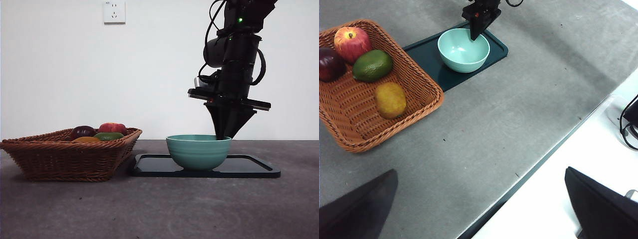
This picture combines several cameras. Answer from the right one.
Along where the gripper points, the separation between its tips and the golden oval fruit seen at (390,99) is 30 cm.
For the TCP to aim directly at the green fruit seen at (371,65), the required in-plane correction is 22 cm to the left and 1 cm up.
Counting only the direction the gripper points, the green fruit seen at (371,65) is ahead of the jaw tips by 36 cm.
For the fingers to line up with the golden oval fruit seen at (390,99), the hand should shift 17 cm to the left.
